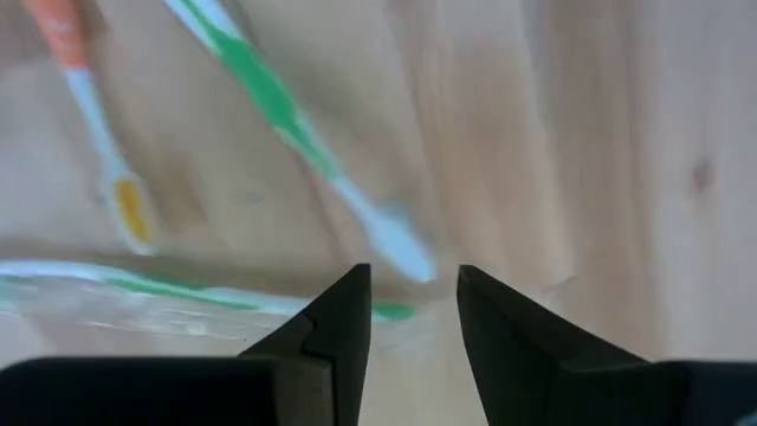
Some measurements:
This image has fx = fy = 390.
If the photo were cut vertically halfway between the orange toothbrush at x=97, y=130 and the green-and-white toothbrush at x=290, y=113, would the green-and-white toothbrush at x=290, y=113 be on the right or left piece? -> right
In a horizontally flipped copy of this photo, which side would the orange toothbrush at x=97, y=130 be on compared with the green-and-white toothbrush at x=290, y=113, right or left? -> right
